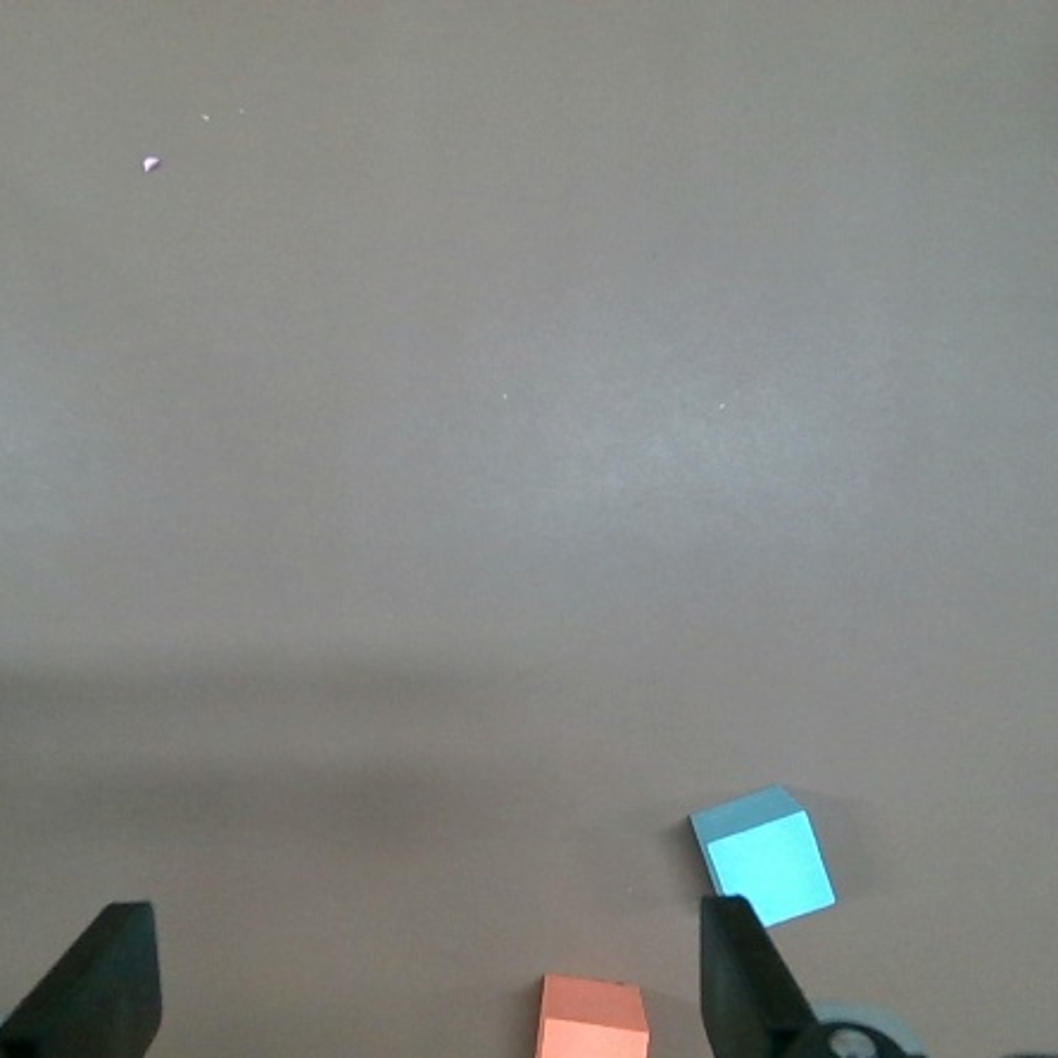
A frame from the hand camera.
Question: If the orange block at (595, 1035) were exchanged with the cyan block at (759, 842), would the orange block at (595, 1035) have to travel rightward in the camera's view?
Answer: Yes.

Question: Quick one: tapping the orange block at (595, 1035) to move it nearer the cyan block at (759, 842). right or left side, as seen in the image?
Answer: Left.

